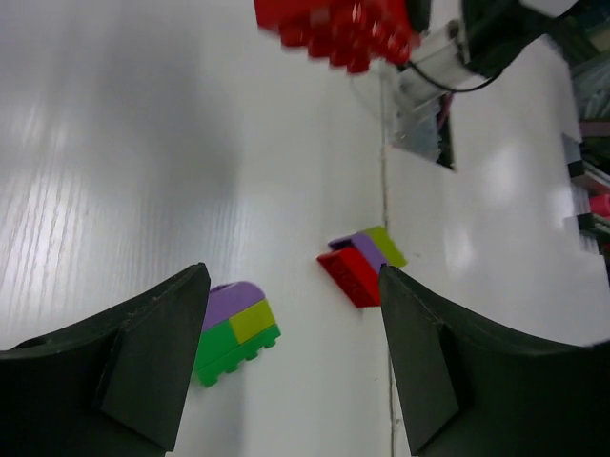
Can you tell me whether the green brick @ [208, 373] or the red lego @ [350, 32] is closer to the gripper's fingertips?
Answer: The red lego
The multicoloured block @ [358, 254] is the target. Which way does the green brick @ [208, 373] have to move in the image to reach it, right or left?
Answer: Right
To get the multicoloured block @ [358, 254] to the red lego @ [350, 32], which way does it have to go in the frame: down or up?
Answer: Up
